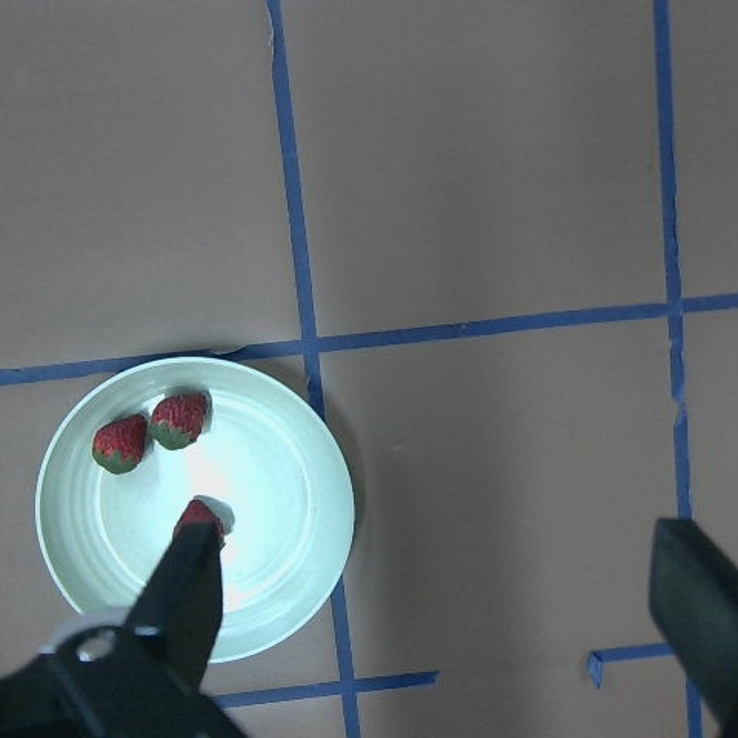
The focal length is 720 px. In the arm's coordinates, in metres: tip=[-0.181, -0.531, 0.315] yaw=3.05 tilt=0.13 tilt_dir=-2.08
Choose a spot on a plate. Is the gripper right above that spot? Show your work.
Plate: pixel (280, 463)
Spot straight below the gripper: (387, 383)
Gap right in the image ≈ -0.071 m
Gap up in the image ≈ -0.051 m
Image right, in the arm's axes = (cos(yaw), sin(yaw)) = (cos(3.05), sin(3.05)) = (-0.996, 0.091)
Image up, in the arm's axes = (-sin(yaw), cos(yaw)) = (-0.091, -0.996)
Move = gap right × image right + gap up × image up = -0.071 × (-0.996, 0.091) + (-0.051) × (-0.091, -0.996) = (0.075, 0.044) m
Target = tip + move = (-0.181, -0.531) + (0.075, 0.044) = (-0.106, -0.487) m
Length of the move = √(0.075² + 0.044²) = 0.087 m
Lined up (within 0.02 m)? 0.087 ≥ 0.02, so no
